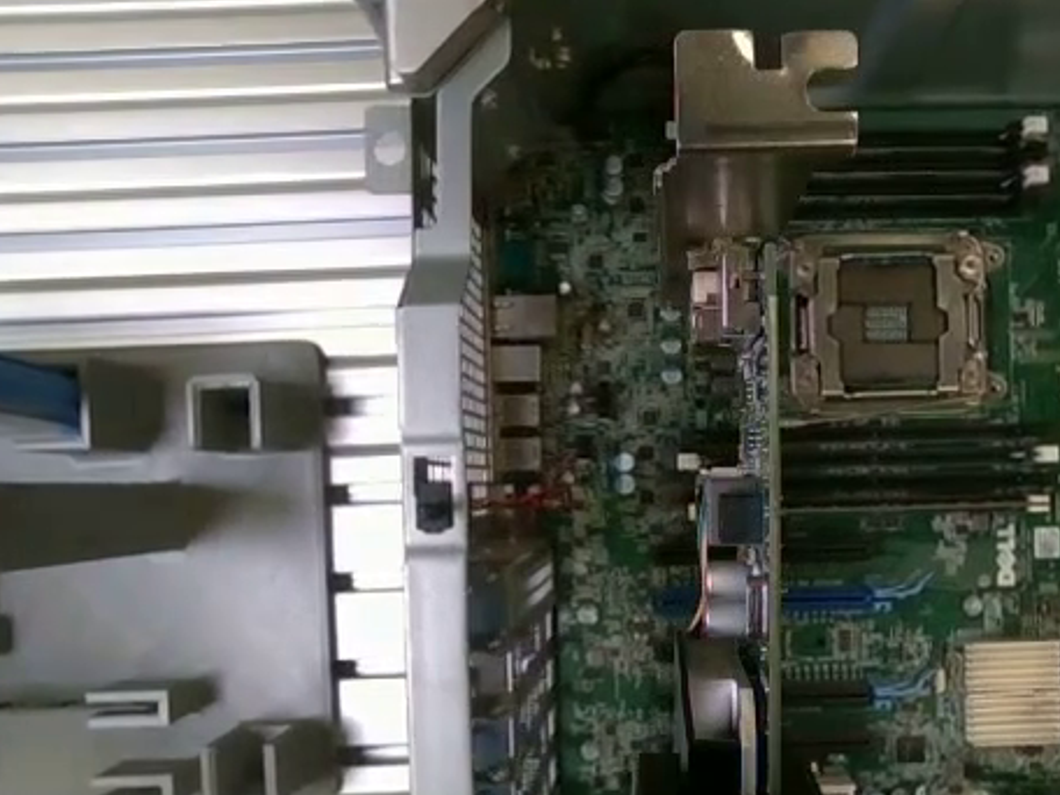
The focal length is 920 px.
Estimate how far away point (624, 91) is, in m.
0.364
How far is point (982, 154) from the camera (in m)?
0.384
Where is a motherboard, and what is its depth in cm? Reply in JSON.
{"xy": [991, 510], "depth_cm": 39.0}
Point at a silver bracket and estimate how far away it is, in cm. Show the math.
Position in the image: (754, 138)
Edges: (675, 137), (856, 137)
Span in the image = 856 - 675 = 181 px
True span ≈ 2.9 cm
Depth = focal length · true span / span in the image = 920 · 2.9 / 181 = 14.7 cm
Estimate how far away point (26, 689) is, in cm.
40.5
